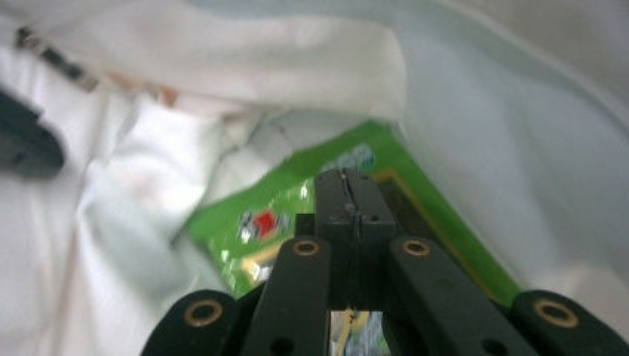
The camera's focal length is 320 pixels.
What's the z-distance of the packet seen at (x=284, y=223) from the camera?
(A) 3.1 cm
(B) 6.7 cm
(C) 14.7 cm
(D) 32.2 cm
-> C
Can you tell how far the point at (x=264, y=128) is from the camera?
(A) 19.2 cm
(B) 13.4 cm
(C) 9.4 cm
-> A
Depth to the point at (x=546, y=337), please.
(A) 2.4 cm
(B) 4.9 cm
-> B
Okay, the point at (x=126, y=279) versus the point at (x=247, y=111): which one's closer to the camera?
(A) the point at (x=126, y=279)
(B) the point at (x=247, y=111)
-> A
